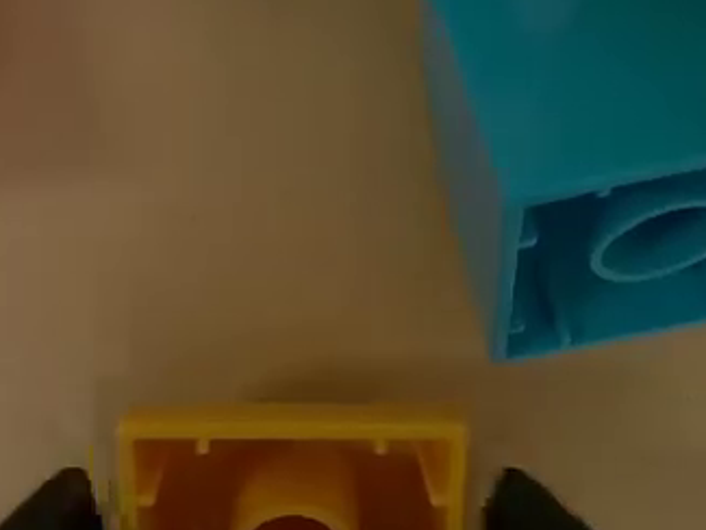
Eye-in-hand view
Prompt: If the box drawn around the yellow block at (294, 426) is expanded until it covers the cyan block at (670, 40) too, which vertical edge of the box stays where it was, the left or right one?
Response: left

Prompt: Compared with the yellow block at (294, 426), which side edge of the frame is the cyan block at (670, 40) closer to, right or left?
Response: right

